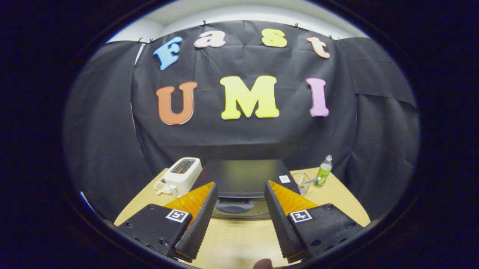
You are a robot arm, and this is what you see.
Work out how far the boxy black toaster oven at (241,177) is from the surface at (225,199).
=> approx. 9.9 cm
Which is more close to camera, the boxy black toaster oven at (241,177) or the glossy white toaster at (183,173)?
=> the boxy black toaster oven
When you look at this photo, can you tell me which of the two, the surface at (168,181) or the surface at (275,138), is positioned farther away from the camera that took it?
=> the surface at (275,138)
